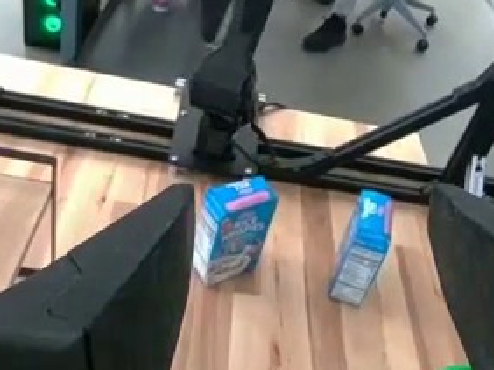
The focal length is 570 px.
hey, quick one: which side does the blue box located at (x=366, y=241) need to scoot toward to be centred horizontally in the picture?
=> left
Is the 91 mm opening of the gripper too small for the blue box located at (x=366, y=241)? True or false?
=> False.
